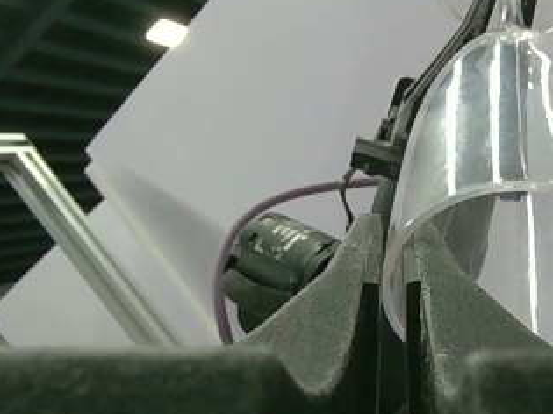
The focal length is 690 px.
1. Find the distance between the spot at [290, 262] and the camera. In millimeters, please.
357 mm
2. If I'm looking through this camera, how far away is the spot at [114, 209], in millimeters?
872 mm
3. The spot at [211, 176] vs the spot at [88, 99]: is the first one nearer the camera? Yes or no?
yes
4. How far does the camera sit from the spot at [341, 283], in millimeters?
104 mm
